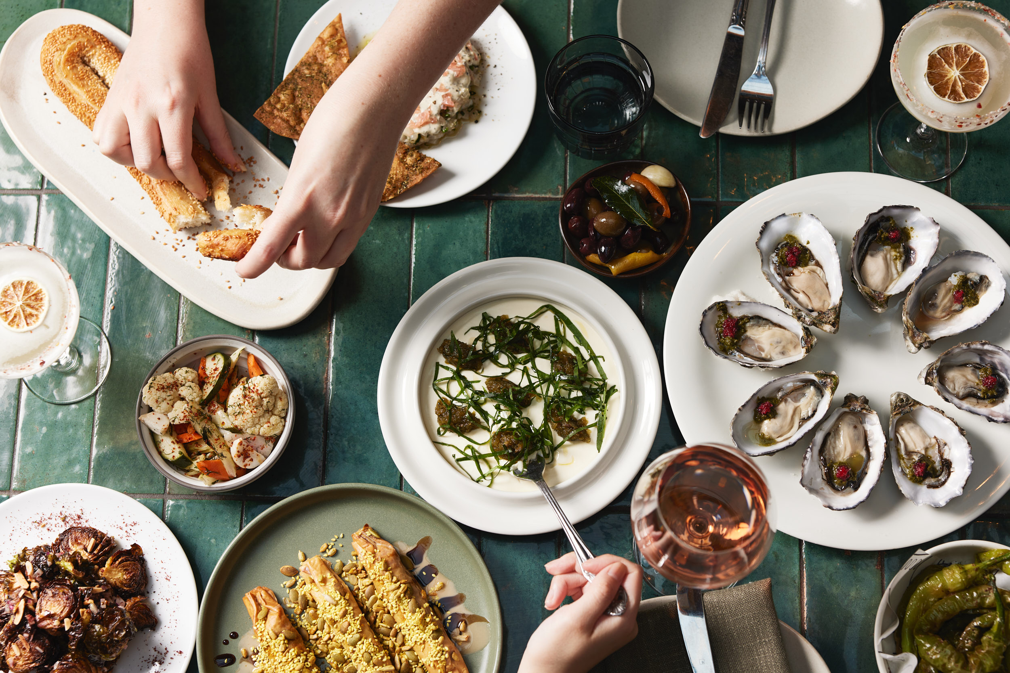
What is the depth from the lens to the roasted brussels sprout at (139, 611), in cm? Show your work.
Opposite edges: (134, 596), (152, 629)
True size parallel to the image plane ≈ 3.4 cm
Size in the image = √((152 - 134)² + (629 - 596)²) = 38 px
Focal length ≈ 1110 px
Depth = focal length × true size / size in the image = 1110 × 3.4 / 38 = 99.3 cm
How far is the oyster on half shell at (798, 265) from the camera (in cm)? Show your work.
Opposite edges: (799, 212), (829, 332)
True size parallel to the image plane ≈ 11.7 cm
Size in the image = √((829 - 799)² + (332 - 212)²) = 124 px
Depth = focal length × true size / size in the image = 1110 × 11.7 / 124 = 104.7 cm
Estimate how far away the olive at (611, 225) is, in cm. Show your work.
Opposite edges: (592, 223), (626, 223)
True size parallel to the image plane ≈ 3.2 cm
Size in the image = 626 - 592 = 34 px
Depth = focal length × true size / size in the image = 1110 × 3.2 / 34 = 104.5 cm
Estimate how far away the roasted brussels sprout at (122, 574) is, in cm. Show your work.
Opposite edges: (119, 550), (137, 595)
True size parallel to the image plane ≈ 4.6 cm
Size in the image = √((137 - 119)² + (595 - 550)²) = 48 px
Depth = focal length × true size / size in the image = 1110 × 4.6 / 48 = 106.4 cm
